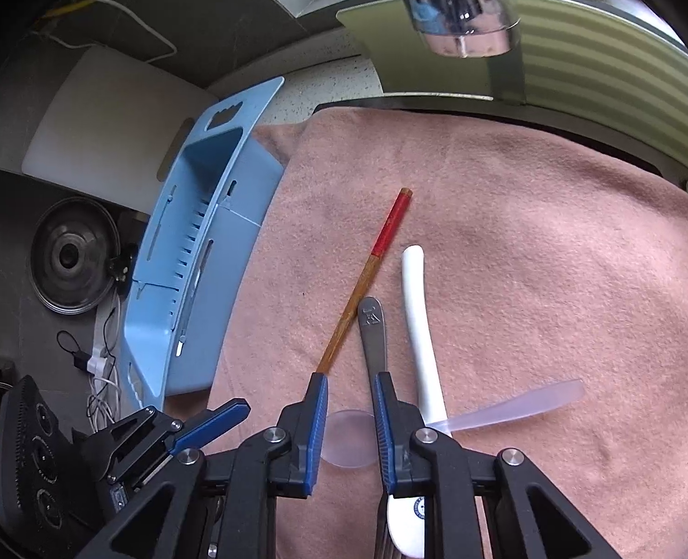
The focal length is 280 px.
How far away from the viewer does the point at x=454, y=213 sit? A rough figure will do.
approximately 0.15 m
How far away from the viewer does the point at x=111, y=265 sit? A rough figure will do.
approximately 0.55 m
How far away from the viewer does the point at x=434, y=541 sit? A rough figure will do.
approximately 0.04 m
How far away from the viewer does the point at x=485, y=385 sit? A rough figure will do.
approximately 0.12 m
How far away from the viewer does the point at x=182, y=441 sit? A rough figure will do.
approximately 0.13 m
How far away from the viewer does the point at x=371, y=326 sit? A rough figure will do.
approximately 0.16 m
